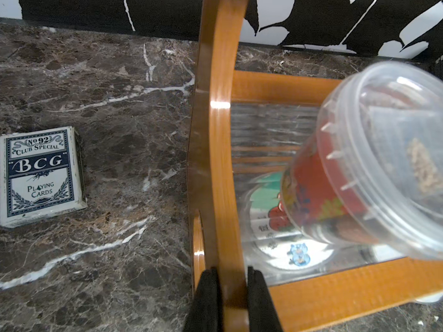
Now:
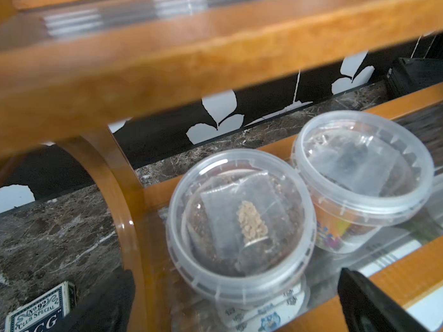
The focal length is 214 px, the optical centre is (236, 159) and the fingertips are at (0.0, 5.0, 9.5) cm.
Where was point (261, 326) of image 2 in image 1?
[290, 252]
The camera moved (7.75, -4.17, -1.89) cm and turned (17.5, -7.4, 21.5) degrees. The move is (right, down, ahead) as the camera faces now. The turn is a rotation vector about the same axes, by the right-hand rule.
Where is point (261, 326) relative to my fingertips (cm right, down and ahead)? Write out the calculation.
Match in image 1: (290, 252)
Lens distortion: small
Corrected for the turn = (290, 252) rotated by (-17.5, 7.4, -21.5) degrees = (388, 310)
Disparity in x = 388 - 261 = 127 px
Pixels from centre = 388 - 236 = 152 px
Depth = (focal length × move right - pixels from centre × move ahead) / disparity = (214 × 7.75 - 152 × (-1.89)) / 127 = (1658.5 - (-287.28)) / 127 = 1945.78 / 127 = 15.3 cm
Right of the camera ≈ 1.8 cm
Down from the camera ≈ 11.2 cm
Offset = (right, down, depth) - fingertips = (1.8, 11.2, 15.3) - (0.0, 5.0, 9.5) = (1.8, 6.2, 5.8) cm
Between the fingers? no
